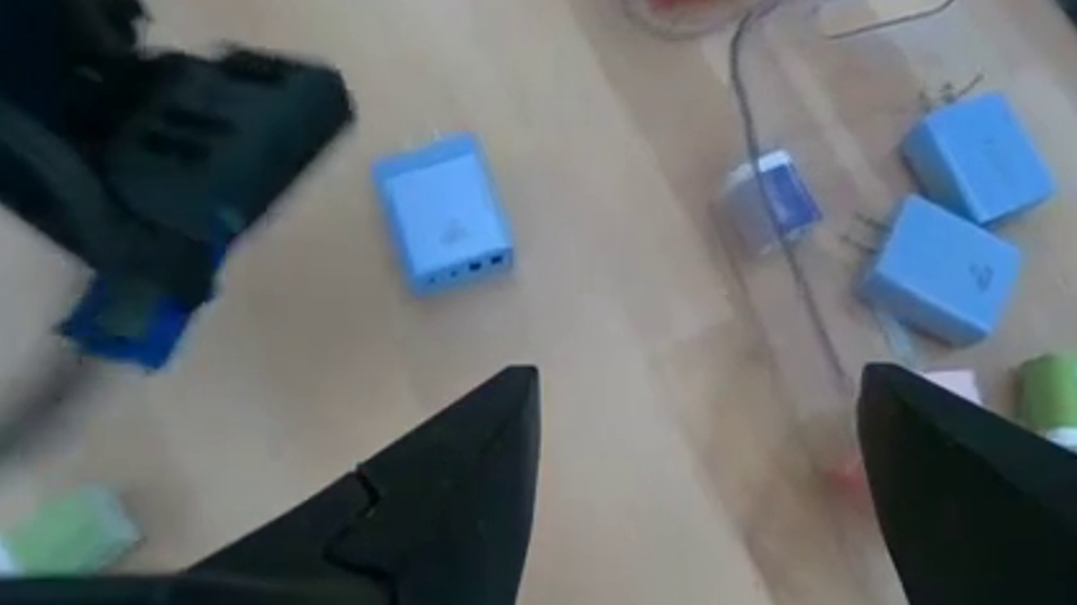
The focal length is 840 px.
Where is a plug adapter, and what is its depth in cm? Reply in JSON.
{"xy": [434, 183], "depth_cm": 35.1}
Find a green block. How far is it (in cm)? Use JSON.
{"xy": [1073, 383], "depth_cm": 33.9}
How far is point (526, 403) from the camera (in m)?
0.095
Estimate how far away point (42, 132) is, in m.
0.205
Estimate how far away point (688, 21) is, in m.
0.417
